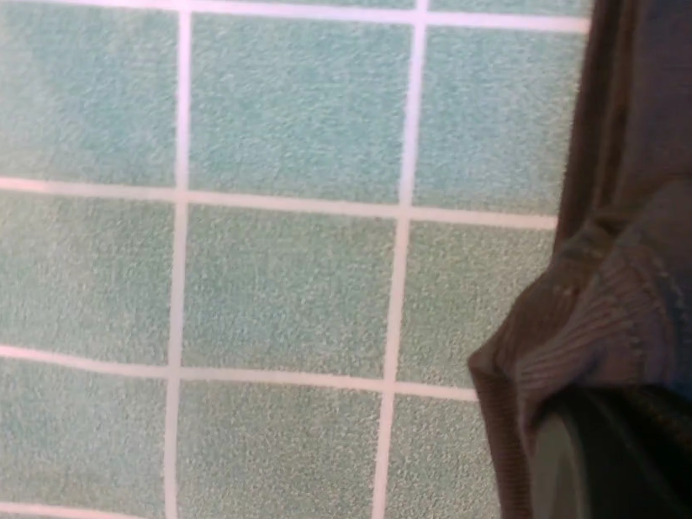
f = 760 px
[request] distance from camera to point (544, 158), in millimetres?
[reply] 156 millimetres
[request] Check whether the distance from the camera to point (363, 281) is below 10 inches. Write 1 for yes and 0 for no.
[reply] 1
